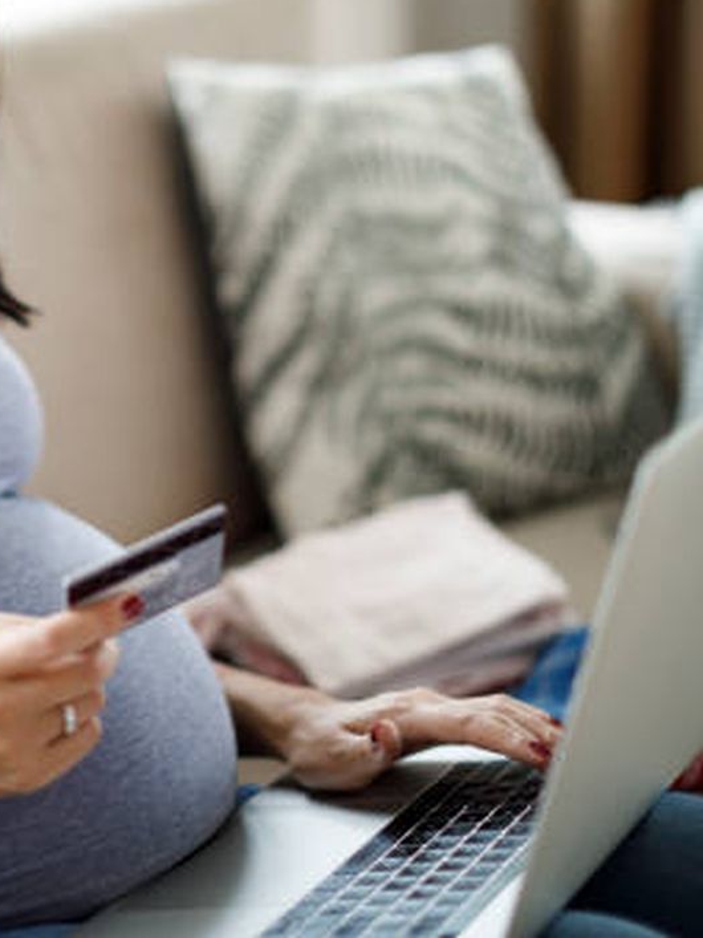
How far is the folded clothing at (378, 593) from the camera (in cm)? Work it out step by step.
Endpoints: (187, 608), (569, 601)
True size ≈ 32.0 cm
Size in pixels = √((569 - 187)² + (608 - 601)²) = 382 px
Focal length ≈ 1940 px
Distance = focal length × true size / size in pixels = 1940 × 32.0 / 382 = 162.5 cm
